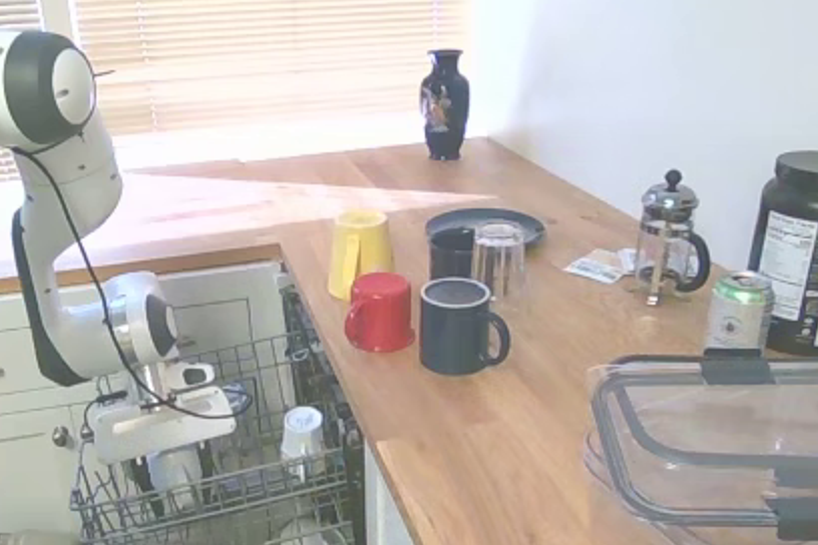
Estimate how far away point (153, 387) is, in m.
1.089
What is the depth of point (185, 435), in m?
1.116
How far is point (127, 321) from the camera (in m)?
0.999
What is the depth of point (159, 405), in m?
1.101
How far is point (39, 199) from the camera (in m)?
0.864
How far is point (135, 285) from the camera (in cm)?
106.9
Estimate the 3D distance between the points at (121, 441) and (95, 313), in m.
0.210
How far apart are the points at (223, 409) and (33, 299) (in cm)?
31.9
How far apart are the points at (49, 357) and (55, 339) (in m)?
0.024
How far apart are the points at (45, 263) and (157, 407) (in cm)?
29.6
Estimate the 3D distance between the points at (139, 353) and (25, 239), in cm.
20.9
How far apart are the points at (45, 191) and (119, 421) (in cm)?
39.4
